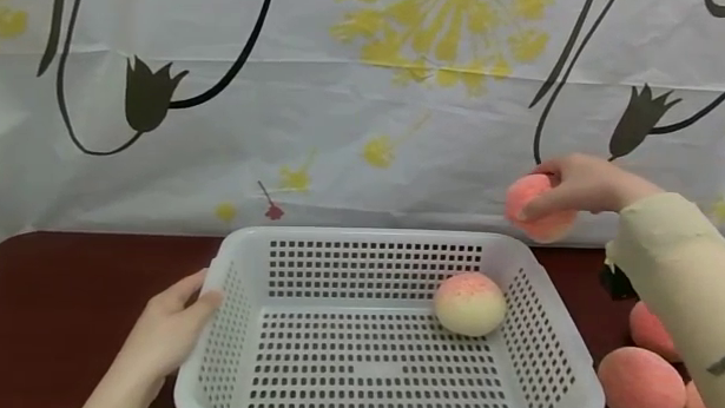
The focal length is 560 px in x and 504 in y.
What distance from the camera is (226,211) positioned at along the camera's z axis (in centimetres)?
75.9

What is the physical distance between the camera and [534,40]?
24.46 inches

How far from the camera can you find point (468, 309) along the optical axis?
2.051 feet

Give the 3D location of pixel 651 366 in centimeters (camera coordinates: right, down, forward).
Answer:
(27.7, 17.0, 56.1)

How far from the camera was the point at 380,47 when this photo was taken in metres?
0.63

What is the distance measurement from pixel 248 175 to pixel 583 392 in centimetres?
46.0

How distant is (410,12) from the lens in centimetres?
60.5

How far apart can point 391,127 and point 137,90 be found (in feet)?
0.99

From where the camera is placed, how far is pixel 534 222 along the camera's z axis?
57.6 cm

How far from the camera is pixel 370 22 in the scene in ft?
2.02

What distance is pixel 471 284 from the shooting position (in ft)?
2.06

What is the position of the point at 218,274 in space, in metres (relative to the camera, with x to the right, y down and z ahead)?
(-0.145, 0.077, 0.587)

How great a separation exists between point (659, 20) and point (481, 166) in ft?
0.91

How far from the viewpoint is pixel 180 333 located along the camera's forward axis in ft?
1.61

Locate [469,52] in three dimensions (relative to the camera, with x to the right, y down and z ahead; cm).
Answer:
(12.6, -19.8, 63.9)

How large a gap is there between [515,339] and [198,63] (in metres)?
0.48
